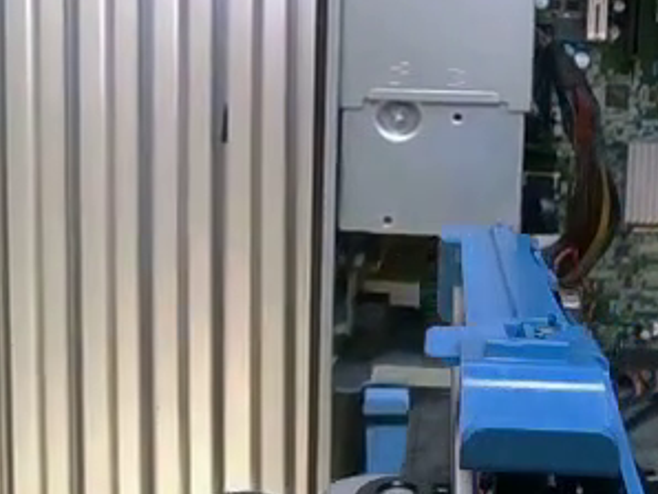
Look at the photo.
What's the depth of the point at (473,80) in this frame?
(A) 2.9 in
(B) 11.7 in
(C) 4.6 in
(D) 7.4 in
(B) 11.7 in
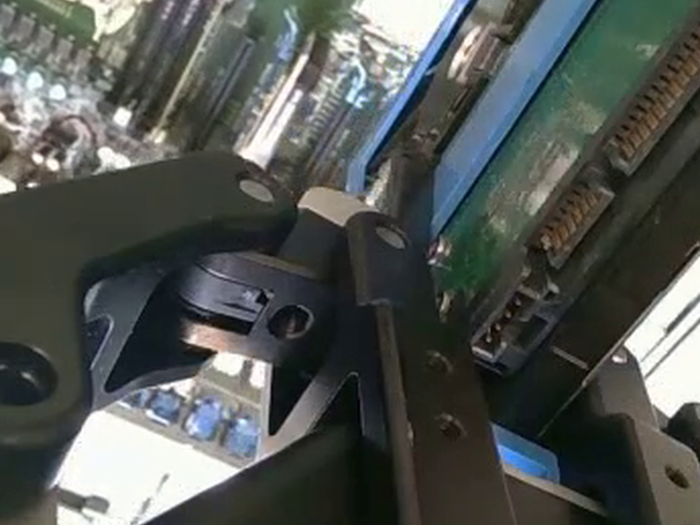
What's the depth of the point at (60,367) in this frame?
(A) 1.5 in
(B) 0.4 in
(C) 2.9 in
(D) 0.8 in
(C) 2.9 in
